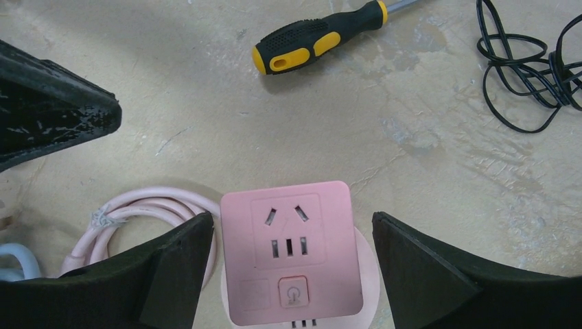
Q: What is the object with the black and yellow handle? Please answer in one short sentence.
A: It is a screwdriver.
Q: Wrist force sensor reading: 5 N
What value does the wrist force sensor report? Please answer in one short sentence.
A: The wrist force sensor reports 5 N.
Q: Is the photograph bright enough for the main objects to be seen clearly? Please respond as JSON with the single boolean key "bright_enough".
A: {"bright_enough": true}
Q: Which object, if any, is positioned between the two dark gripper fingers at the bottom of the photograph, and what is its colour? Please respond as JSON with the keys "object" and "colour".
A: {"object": "power socket block", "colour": "pink"}
